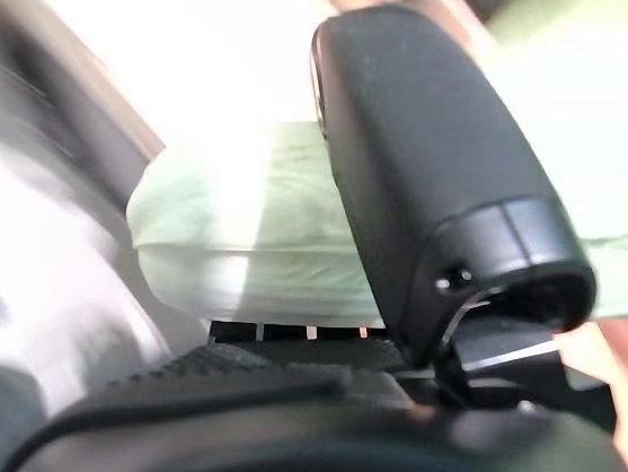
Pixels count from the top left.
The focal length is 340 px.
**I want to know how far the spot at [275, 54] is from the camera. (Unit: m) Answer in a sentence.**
Measured from the camera, the spot at [275, 54] is 0.472 meters away.

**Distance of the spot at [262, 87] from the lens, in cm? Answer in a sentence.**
The range from the camera to the spot at [262, 87] is 45.4 centimeters.

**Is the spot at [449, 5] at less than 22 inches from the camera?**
yes

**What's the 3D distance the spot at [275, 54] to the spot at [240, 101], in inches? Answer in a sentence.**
The spot at [240, 101] lies at a distance from the spot at [275, 54] of about 3.6 inches.

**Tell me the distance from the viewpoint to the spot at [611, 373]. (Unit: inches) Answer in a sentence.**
The spot at [611, 373] sits 17.2 inches from the camera.

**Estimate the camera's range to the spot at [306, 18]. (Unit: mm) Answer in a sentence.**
From where the picture was taken, the spot at [306, 18] is about 500 millimeters away.

